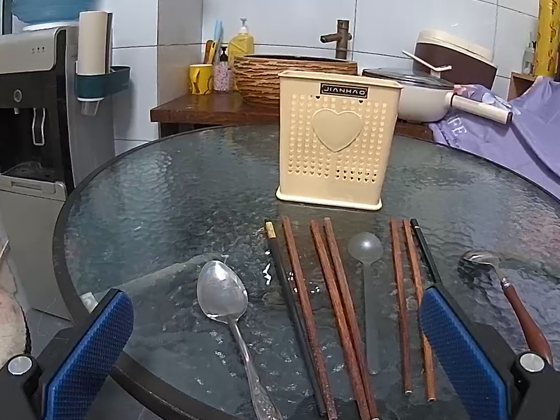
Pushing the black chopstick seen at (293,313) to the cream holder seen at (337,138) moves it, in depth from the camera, farther
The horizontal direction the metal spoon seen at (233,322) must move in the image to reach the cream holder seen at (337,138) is right.
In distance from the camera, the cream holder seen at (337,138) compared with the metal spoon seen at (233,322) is farther.
